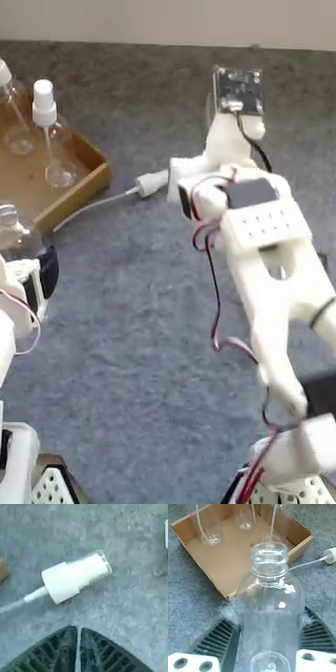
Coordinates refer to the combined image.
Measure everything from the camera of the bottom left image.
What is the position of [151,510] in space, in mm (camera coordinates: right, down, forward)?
(45, -52, 223)

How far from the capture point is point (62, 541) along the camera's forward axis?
23.3cm

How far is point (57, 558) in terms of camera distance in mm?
231

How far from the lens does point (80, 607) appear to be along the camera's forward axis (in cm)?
21.9

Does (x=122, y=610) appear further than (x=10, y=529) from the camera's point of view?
No

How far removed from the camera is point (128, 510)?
227 millimetres

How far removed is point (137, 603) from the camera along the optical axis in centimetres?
21.0

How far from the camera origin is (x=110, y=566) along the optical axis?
21.1 cm

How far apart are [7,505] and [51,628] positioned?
0.099 meters

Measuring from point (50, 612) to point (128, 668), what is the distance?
12.4cm

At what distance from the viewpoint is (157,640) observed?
203 mm

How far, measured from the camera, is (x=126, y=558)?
21.9 cm

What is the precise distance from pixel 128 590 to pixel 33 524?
84mm

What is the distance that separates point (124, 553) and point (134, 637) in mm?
55

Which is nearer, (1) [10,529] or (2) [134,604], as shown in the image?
(2) [134,604]

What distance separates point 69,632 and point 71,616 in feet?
0.308

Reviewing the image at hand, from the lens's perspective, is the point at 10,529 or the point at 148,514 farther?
the point at 10,529

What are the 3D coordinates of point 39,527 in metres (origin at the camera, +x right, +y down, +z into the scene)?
(-0.031, -0.043, 0.239)

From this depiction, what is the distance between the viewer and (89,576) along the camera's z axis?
20.8 cm

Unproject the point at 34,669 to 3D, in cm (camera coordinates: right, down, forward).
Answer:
(-1.5, 2.4, 10.2)

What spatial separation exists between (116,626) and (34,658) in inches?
4.38
